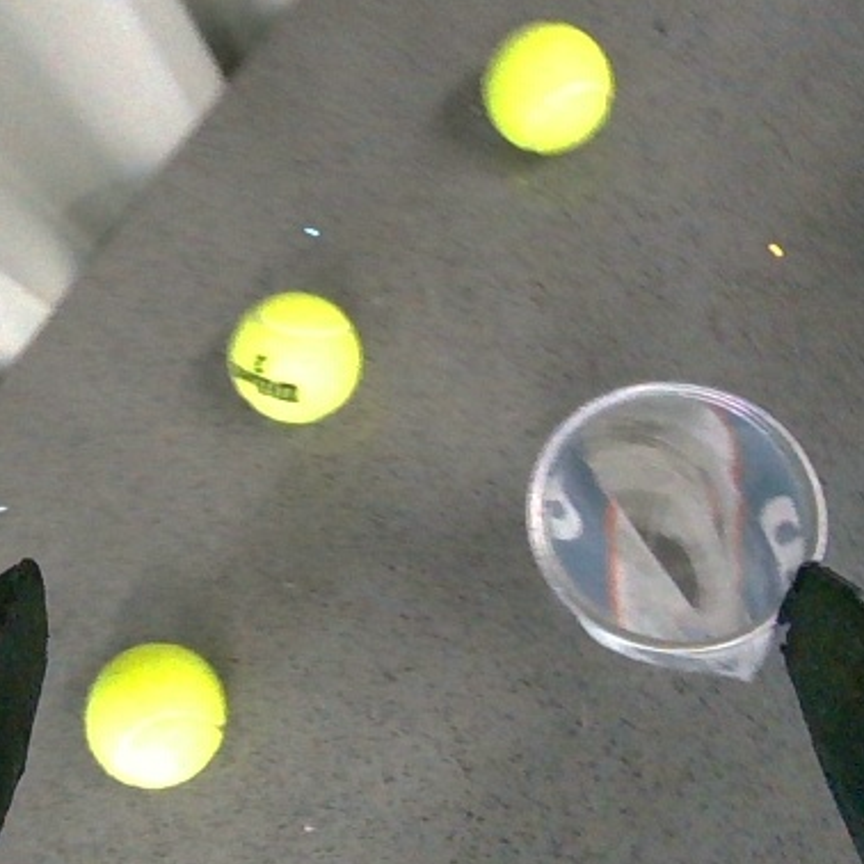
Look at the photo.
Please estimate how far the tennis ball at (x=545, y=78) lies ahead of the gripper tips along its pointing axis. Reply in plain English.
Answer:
To be level with the tennis ball at (x=545, y=78), the gripper must still advance 42.7 centimeters.
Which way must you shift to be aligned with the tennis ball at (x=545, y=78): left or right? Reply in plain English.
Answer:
To line up with the tennis ball at (x=545, y=78), the gripper must shift right.
